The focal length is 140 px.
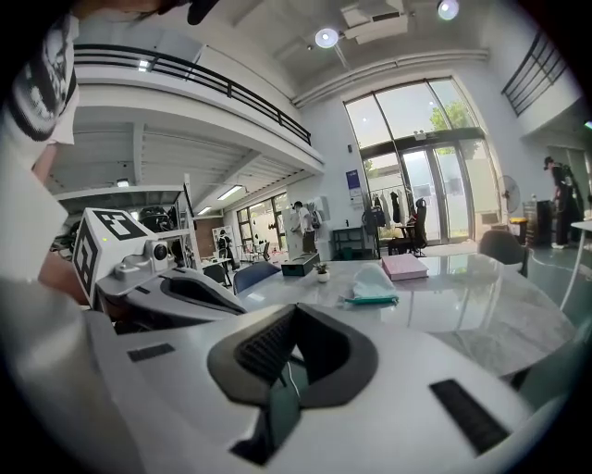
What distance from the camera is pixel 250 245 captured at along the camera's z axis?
4.660 m

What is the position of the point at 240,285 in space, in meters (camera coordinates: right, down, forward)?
(-0.292, 0.276, 0.677)

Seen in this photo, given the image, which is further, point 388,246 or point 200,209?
point 200,209

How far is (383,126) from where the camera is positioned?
2.658m

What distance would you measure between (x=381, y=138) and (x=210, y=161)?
396.3 cm

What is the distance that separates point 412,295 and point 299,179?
13.120 ft

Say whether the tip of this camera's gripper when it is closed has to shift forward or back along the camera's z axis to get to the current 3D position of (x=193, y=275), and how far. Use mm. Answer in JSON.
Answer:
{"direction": "forward", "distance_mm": 33}

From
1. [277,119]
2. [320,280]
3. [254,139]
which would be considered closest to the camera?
[320,280]

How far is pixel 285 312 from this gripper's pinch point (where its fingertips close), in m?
0.014

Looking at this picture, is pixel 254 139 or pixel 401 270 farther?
pixel 254 139

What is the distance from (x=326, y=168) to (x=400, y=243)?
2532 millimetres

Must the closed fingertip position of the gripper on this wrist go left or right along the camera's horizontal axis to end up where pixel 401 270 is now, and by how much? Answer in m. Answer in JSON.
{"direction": "right", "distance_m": 0.429}

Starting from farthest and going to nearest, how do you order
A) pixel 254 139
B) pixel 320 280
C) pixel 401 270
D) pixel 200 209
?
pixel 200 209, pixel 254 139, pixel 320 280, pixel 401 270

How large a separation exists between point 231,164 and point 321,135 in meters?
2.521

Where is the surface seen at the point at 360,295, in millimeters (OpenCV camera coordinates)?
(204, 201, 402)

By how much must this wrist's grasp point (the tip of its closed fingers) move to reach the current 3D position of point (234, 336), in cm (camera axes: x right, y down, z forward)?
(-2.2, -0.5, -5.3)

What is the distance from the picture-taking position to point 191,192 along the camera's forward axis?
11.104ft

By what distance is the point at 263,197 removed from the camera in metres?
4.755

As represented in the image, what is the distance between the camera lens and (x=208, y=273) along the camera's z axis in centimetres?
255.5

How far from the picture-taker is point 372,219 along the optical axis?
8.900 ft

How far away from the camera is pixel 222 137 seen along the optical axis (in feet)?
4.983

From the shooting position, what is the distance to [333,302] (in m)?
0.440

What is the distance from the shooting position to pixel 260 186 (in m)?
4.468

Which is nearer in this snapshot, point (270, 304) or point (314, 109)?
point (270, 304)

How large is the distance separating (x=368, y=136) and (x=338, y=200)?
1884 millimetres

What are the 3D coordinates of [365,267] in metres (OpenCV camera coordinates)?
(0.269, 0.133, 0.502)

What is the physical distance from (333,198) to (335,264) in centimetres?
298.6
